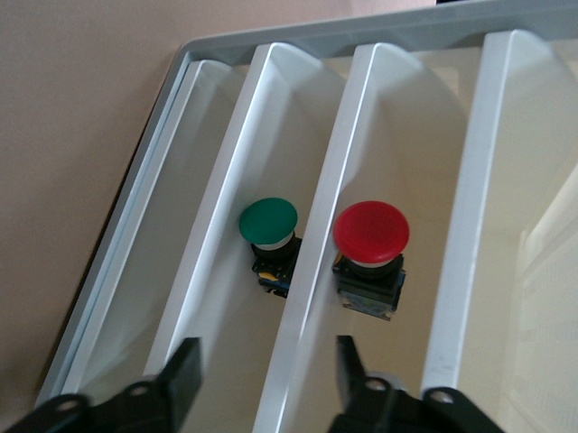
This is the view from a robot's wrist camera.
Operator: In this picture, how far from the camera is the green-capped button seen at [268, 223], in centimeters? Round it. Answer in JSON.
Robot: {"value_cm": 23}
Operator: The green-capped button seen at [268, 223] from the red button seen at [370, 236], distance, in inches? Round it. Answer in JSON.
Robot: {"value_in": 3}
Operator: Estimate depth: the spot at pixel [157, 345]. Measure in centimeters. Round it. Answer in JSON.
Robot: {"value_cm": 19}
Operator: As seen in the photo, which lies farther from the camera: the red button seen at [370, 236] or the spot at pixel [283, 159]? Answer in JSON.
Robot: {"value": "spot at pixel [283, 159]"}
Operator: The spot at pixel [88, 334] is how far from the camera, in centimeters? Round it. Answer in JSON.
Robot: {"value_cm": 22}
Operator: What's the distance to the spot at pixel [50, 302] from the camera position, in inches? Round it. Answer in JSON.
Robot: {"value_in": 9}
